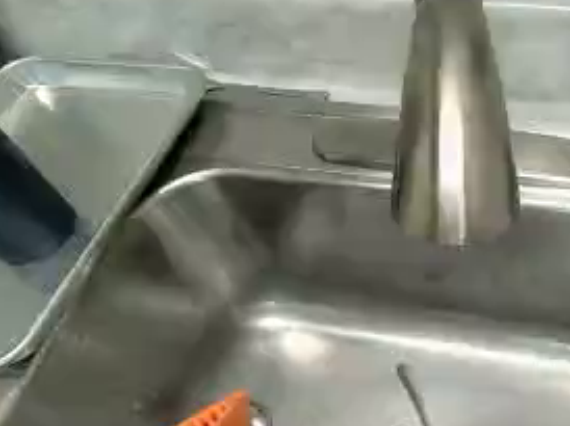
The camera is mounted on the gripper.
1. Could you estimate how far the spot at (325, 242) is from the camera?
20.2 inches
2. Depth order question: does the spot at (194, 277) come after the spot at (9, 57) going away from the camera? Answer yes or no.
No
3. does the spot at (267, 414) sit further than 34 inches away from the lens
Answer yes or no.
No
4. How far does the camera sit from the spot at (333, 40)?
19.7 inches
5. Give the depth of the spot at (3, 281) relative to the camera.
18.9 inches
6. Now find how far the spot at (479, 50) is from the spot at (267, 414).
18.6 inches
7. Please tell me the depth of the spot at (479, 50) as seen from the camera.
7.4 inches
